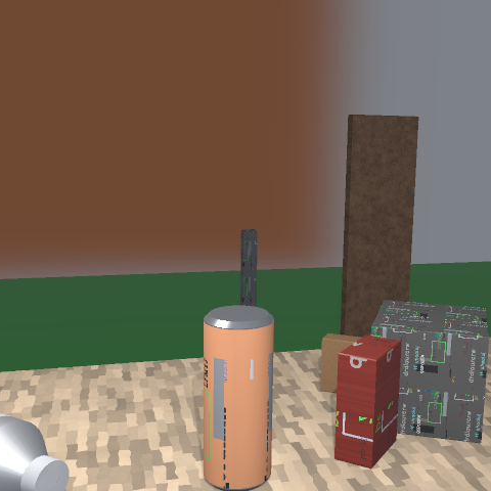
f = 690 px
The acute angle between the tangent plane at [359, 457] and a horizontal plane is 90°.
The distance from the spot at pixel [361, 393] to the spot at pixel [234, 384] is 11 cm.
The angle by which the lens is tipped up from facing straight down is 80°.
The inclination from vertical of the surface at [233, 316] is 89°.
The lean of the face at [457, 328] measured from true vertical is 89°.
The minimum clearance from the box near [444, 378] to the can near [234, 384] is 12 cm.
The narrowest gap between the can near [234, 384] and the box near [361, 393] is 6 cm.
